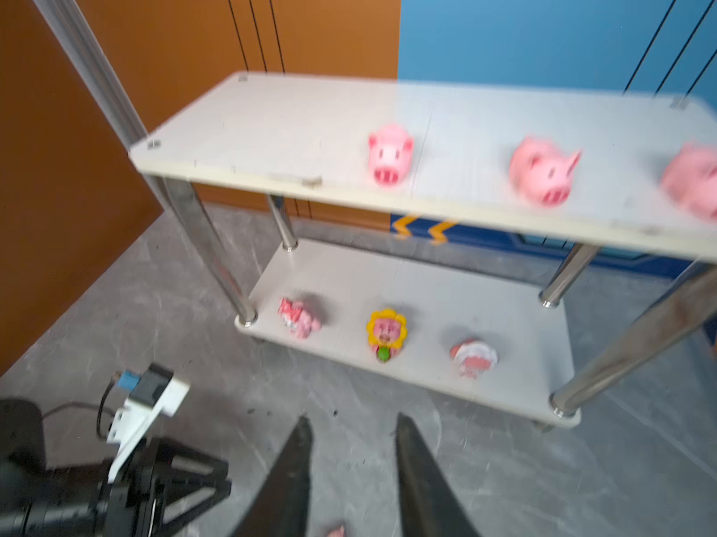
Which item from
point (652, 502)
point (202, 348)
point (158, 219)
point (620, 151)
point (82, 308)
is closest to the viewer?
point (620, 151)

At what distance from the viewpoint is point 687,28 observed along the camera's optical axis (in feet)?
1.19

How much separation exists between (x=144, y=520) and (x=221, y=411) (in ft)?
0.66

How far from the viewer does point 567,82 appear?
0.43 meters

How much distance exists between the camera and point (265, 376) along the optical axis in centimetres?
49.9

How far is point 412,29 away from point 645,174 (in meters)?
0.36

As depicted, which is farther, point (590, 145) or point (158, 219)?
point (158, 219)

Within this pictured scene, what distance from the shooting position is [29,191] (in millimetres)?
539

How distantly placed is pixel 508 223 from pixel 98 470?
0.41 metres

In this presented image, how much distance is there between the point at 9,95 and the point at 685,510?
1.13 m

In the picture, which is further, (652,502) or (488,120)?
(652,502)

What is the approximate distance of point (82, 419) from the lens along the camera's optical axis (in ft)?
1.54

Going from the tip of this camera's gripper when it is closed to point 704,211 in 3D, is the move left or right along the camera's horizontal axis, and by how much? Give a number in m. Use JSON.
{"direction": "right", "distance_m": 0.208}

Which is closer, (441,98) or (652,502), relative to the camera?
(441,98)

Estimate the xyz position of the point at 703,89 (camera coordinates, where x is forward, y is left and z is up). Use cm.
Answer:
(39.9, -45.6, 22.2)

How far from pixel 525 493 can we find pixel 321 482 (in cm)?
26.3

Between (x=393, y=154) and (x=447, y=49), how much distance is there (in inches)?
13.59

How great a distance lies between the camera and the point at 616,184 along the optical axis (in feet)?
0.69

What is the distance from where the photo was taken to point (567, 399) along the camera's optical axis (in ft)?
1.20

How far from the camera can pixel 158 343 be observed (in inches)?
21.43

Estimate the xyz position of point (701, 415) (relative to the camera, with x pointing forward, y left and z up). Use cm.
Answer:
(44.0, -48.5, -19.5)

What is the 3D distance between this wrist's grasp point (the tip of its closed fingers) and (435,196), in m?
0.16

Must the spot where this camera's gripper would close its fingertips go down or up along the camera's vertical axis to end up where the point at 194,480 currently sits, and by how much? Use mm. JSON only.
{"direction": "down", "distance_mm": 149}

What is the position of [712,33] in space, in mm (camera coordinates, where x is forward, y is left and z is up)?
(361, -426, 264)

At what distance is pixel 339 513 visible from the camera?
38.9cm

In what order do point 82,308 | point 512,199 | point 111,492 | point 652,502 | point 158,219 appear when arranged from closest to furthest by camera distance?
point 512,199, point 111,492, point 652,502, point 82,308, point 158,219

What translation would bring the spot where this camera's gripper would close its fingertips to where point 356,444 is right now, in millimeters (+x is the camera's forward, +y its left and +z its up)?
(339, 0, -186)
